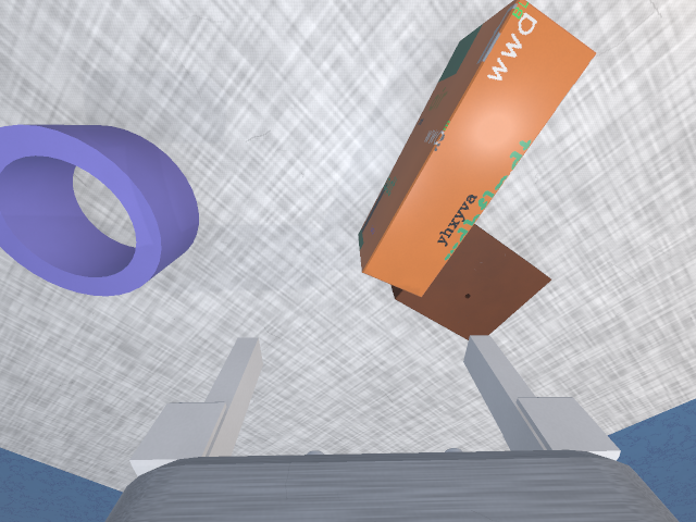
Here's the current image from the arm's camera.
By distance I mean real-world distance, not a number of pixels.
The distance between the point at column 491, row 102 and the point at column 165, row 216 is 0.19 m.
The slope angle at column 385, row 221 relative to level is 89 deg.
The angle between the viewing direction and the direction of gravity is 27 deg.
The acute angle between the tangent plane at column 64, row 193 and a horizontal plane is 90 deg.
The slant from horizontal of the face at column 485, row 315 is 0 deg.
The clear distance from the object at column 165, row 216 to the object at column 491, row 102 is 0.13 m.
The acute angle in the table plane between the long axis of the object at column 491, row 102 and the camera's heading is 26 deg.
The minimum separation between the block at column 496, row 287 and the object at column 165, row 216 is 0.16 m.
